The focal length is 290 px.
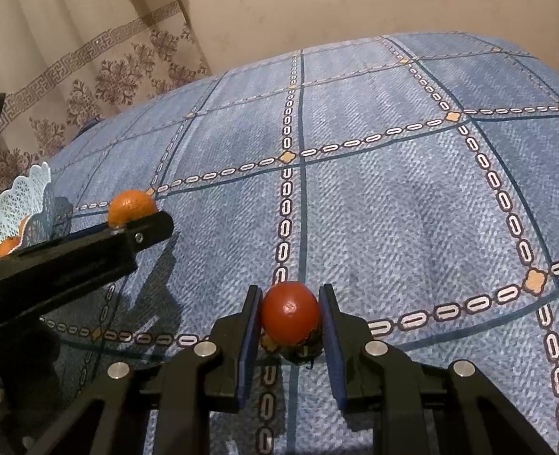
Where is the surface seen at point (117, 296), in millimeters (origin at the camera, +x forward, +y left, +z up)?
(174, 112, -48)

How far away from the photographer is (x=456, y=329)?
0.10 m

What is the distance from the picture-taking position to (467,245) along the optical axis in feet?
0.39

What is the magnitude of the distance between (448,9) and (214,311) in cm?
114.6

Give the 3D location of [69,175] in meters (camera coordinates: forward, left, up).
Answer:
(0.335, 0.304, 0.072)

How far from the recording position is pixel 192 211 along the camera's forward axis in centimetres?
20.5

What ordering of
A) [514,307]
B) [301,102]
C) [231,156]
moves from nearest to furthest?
[514,307], [231,156], [301,102]

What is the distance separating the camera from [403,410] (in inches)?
2.01

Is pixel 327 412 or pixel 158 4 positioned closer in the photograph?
pixel 327 412

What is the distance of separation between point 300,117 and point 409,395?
22.5 centimetres

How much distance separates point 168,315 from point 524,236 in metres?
0.20

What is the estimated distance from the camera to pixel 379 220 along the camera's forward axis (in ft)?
0.49

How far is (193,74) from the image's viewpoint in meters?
0.98

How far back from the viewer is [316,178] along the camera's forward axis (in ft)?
0.60

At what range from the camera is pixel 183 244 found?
186 mm

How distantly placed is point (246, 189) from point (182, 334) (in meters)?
0.11

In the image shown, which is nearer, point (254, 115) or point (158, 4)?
point (254, 115)

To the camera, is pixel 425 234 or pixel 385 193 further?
pixel 385 193

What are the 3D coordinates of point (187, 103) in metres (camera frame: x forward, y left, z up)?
(0.358, 0.127, 0.168)

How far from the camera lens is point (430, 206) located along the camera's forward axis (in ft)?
0.46

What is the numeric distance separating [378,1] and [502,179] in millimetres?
966

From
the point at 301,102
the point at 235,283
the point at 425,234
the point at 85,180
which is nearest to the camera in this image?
the point at 425,234

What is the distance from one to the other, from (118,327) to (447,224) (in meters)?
0.20
